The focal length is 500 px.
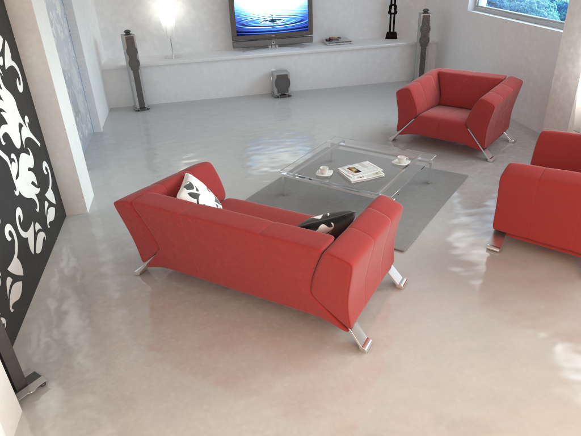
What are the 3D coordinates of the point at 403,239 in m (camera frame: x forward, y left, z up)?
(4.19, -0.94, -0.18)

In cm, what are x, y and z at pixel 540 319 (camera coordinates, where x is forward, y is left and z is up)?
(328, -163, -66)

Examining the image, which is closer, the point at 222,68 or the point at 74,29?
the point at 74,29

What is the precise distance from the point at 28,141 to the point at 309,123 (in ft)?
12.5

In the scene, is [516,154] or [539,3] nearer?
[516,154]

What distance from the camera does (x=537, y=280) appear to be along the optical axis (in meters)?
3.65

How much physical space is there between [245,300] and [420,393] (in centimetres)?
137

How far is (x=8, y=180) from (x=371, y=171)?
2.96m

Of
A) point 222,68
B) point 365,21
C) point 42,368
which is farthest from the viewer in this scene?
point 365,21

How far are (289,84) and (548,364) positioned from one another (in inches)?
241

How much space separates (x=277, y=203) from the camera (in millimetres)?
4859

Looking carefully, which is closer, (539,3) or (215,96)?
(539,3)

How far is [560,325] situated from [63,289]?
349 cm

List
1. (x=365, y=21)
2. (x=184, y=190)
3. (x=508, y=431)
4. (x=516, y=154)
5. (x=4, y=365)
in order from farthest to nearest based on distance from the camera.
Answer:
(x=365, y=21) → (x=516, y=154) → (x=184, y=190) → (x=4, y=365) → (x=508, y=431)

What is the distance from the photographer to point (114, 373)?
3.02 m

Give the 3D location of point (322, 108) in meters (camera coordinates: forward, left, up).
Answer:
(7.54, -0.48, 1.64)

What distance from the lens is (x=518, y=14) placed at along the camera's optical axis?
654 cm

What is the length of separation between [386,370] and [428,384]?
0.24 m

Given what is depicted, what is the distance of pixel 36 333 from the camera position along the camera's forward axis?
3.36 m

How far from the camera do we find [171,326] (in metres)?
3.37

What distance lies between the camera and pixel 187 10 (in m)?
8.13

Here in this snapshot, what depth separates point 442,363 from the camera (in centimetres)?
298

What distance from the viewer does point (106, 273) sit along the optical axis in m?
3.95
